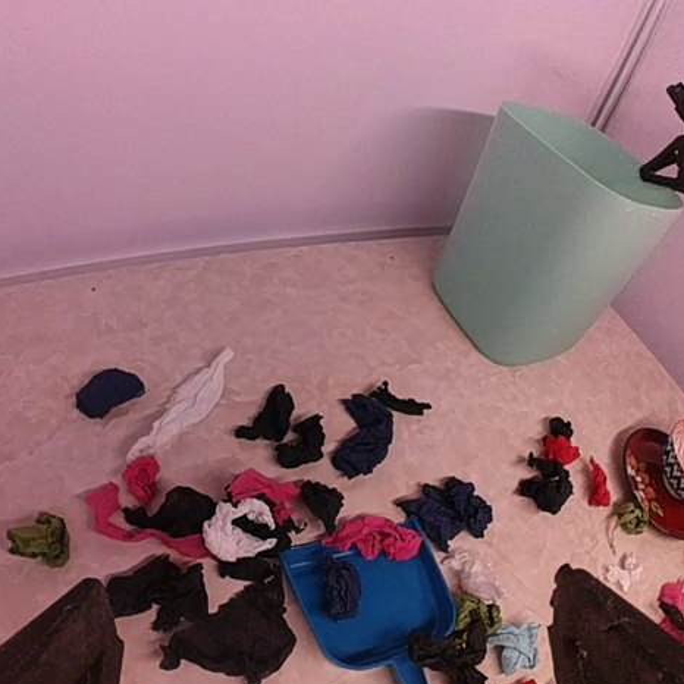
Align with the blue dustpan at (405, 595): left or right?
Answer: Right
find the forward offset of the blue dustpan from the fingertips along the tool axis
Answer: 0.196 meters
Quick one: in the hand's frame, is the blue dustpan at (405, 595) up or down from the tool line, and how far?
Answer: Down: 0.255 meters
